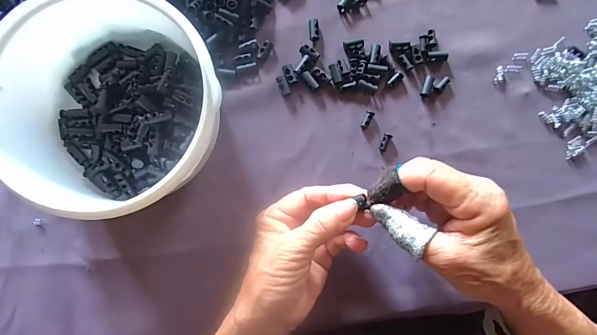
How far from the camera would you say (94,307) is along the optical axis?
28.8 centimetres

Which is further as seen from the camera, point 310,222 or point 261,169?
point 261,169

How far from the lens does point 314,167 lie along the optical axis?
0.998 ft

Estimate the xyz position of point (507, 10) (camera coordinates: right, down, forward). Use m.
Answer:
(0.196, -0.147, 0.312)

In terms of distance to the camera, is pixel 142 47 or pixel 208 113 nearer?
pixel 208 113

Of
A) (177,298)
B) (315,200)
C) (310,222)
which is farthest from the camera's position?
(177,298)

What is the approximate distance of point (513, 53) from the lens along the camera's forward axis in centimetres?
31.0

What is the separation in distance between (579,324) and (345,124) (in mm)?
220

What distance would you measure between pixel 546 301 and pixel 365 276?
13.2 cm

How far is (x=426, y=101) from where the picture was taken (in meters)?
0.31

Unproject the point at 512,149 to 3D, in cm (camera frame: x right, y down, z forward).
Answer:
(19.6, -1.6, 30.4)

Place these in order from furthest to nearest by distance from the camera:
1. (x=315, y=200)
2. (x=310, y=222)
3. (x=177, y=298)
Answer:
(x=177, y=298), (x=315, y=200), (x=310, y=222)

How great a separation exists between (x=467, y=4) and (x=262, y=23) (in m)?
0.19

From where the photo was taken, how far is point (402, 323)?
0.39 meters

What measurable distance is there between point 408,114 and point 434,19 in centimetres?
9.2

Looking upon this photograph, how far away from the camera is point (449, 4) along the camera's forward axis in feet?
1.03

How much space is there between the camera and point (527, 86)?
31.0 cm

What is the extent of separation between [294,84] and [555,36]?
0.25m

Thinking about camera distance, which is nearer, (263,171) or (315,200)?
(315,200)

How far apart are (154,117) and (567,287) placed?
0.39 m

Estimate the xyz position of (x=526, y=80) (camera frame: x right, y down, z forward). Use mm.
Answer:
(212, -81, 310)

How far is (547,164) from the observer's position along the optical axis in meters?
0.30

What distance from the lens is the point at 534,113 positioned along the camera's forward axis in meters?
0.31
